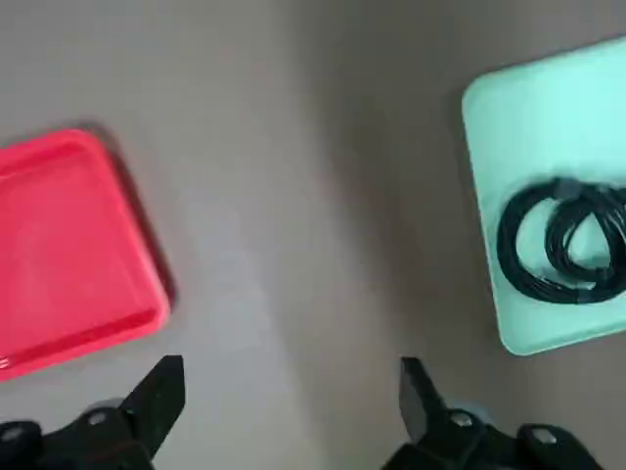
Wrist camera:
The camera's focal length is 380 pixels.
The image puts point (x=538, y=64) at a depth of 45 centimetres.
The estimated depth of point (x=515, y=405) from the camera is 55 centimetres.
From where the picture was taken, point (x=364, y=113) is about 46 centimetres away.
